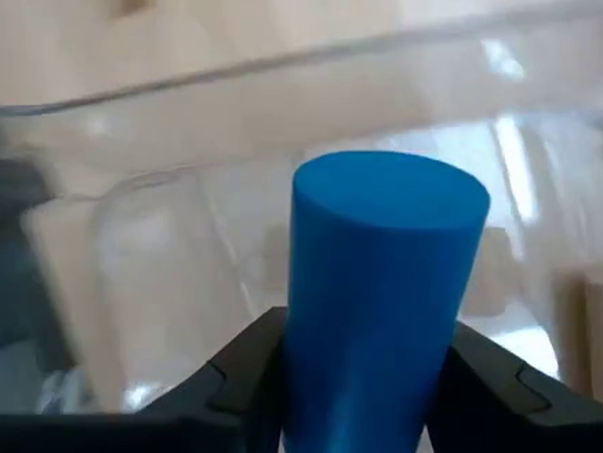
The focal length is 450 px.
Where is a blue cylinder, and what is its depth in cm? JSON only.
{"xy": [391, 207], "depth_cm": 6.6}
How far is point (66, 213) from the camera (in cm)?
20.6
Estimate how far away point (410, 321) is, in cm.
6.8
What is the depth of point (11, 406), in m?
0.220
